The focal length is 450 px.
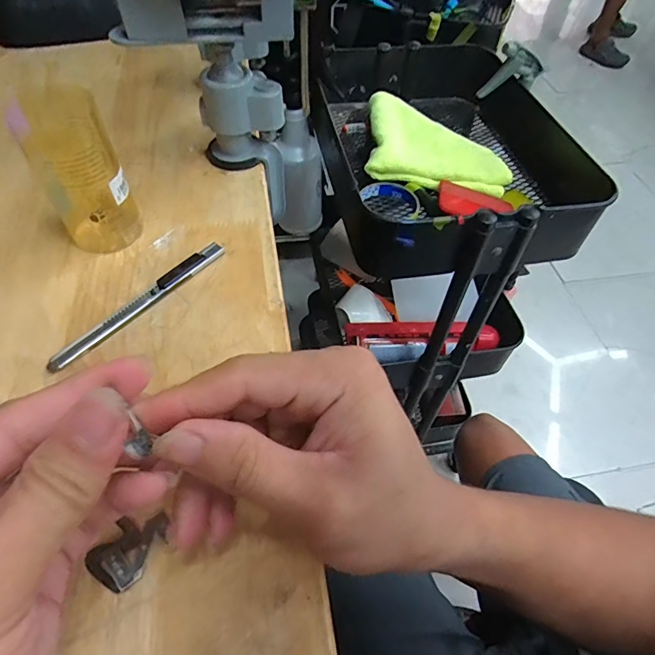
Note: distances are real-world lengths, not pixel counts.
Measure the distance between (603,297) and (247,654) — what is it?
146.7 cm

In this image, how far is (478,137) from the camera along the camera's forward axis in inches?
29.92

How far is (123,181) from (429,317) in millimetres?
605

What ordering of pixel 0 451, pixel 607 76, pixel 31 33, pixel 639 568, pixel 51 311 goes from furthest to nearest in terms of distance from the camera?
pixel 607 76
pixel 31 33
pixel 51 311
pixel 639 568
pixel 0 451

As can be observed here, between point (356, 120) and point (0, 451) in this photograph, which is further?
point (356, 120)

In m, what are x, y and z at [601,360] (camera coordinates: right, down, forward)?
(0.778, 0.092, 1.270)

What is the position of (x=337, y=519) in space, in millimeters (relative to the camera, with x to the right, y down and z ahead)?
(4, 68, 158)

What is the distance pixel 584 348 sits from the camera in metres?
1.453

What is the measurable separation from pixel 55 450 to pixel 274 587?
0.125 metres

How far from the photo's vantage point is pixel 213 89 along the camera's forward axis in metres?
0.345

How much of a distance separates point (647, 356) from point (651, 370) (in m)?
0.042

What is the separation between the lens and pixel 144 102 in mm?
459

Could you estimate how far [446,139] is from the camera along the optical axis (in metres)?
0.648

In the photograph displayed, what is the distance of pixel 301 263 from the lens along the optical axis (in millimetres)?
1349

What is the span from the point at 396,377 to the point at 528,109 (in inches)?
17.27

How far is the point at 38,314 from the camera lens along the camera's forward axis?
29.5 cm

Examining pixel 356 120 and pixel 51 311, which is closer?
pixel 51 311

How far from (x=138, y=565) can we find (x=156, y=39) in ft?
1.068

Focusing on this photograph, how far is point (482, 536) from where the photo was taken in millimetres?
205

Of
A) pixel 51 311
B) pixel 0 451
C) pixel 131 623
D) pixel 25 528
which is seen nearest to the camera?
pixel 25 528

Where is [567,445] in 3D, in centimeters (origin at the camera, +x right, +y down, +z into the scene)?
(61.2, 30.1, 114.1)

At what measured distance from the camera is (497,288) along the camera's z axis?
56.3cm

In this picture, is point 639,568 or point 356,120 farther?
point 356,120
